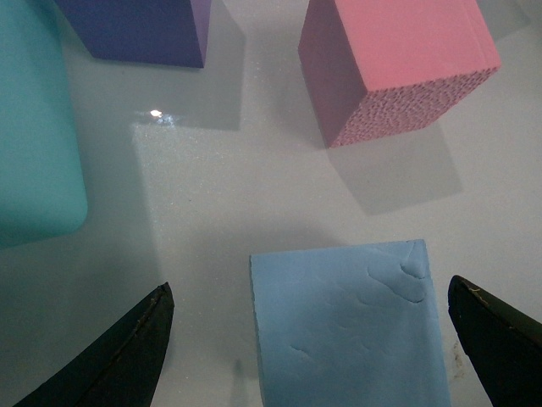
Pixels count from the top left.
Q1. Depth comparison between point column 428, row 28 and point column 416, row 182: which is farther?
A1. point column 416, row 182

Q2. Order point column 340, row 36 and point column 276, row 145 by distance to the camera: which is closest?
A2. point column 340, row 36

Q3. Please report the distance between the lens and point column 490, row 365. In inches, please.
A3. about 3.3 in

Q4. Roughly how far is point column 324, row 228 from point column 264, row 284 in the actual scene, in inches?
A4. about 3.1 in

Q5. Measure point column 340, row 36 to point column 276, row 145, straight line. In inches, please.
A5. about 2.6 in

